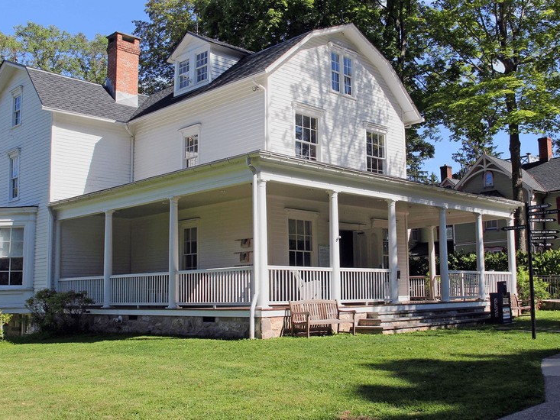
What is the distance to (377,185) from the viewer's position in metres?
16.3

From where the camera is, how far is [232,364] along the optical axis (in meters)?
10.1

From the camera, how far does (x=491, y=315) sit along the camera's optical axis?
16.8m

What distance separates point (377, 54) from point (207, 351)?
1288cm

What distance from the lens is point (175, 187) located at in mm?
15910

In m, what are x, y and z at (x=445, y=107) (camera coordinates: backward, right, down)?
(-28.88, 7.70, -4.80)

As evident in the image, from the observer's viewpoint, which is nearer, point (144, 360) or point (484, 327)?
point (144, 360)

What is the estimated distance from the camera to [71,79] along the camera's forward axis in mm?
23813

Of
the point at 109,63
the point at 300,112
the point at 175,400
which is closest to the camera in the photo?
the point at 175,400

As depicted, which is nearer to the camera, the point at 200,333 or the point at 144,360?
the point at 144,360

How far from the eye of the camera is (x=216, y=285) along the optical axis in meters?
15.1

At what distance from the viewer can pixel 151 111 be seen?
70.7 ft

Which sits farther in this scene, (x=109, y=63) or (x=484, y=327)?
(x=109, y=63)

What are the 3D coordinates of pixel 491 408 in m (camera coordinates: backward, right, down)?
(-6.81, 2.33, 2.19)

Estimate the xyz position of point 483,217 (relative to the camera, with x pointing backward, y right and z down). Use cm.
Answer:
(-2194, 721, 26)

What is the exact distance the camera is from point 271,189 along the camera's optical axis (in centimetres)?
1661

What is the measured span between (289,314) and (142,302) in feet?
17.6

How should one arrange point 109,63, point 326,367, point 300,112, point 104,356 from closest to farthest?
point 326,367, point 104,356, point 300,112, point 109,63

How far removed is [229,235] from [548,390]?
40.2 ft

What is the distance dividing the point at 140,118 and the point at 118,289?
250 inches

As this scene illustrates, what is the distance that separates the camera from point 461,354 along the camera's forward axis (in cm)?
1052

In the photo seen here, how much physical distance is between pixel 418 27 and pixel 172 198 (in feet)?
62.3

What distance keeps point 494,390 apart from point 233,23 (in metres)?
25.8
